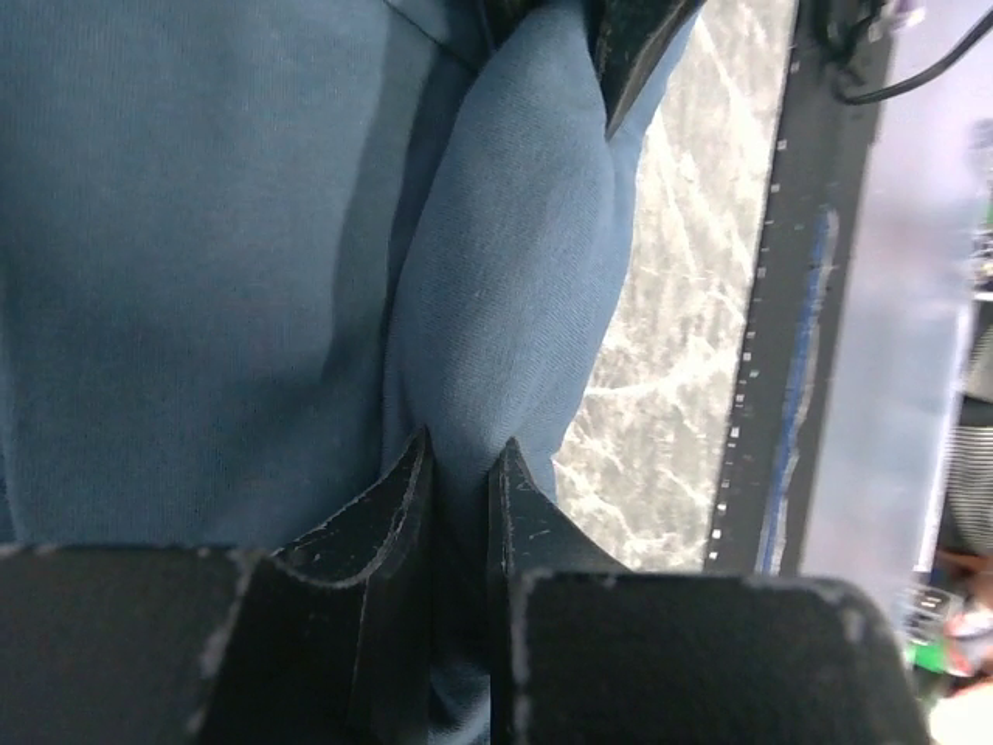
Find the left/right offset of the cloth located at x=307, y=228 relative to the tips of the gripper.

1.4 in to the left

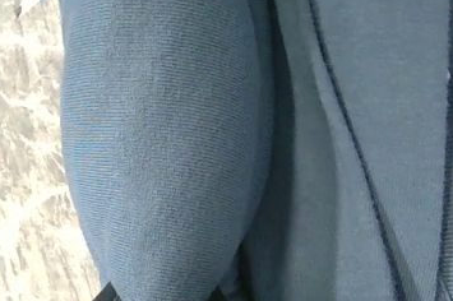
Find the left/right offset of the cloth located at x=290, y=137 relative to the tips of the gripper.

1.3 in to the right

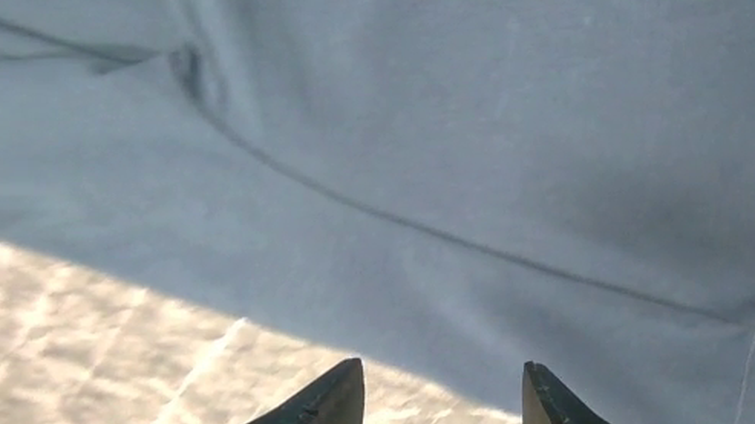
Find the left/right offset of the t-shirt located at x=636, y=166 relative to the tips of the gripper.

2.5 in to the right

